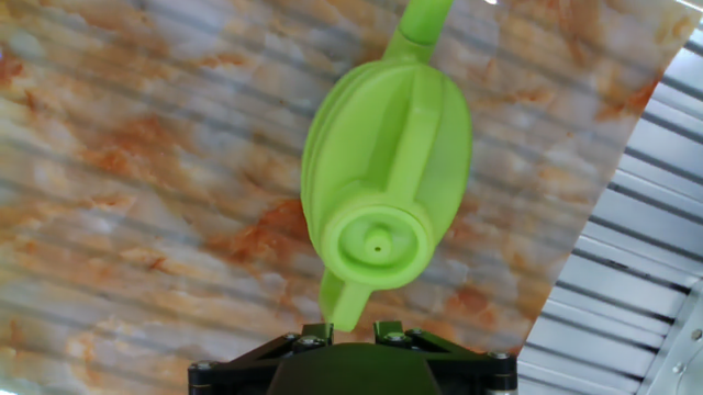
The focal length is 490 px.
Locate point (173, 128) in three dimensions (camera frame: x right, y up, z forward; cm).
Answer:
(-17.2, 7.2, 47.0)

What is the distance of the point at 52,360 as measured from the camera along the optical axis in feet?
1.669

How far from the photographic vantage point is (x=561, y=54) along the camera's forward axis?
0.494 metres

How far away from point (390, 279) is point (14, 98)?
1.234 ft

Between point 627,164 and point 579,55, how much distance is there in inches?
5.12

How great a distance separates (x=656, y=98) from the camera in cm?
51.7

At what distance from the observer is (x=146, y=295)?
505mm

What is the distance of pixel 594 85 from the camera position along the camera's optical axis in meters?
0.506

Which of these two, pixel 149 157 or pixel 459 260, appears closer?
pixel 149 157

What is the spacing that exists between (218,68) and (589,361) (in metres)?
0.523

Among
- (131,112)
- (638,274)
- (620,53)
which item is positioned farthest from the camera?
(638,274)

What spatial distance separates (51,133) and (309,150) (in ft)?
0.790

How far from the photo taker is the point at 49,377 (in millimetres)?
513

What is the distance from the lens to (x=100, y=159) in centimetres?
46.9

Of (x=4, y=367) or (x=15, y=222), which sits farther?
(x=4, y=367)

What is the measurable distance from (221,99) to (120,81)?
9.0cm

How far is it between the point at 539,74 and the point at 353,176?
260 millimetres

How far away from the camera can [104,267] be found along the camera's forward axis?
1.617 feet

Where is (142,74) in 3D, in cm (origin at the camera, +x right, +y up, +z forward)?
(-19.5, 12.0, 45.6)

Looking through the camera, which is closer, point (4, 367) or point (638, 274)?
point (4, 367)

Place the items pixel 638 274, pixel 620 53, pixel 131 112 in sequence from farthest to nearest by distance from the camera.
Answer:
pixel 638 274
pixel 620 53
pixel 131 112

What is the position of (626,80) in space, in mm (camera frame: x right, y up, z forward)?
(276, 127, 508)

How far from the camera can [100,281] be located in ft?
1.627
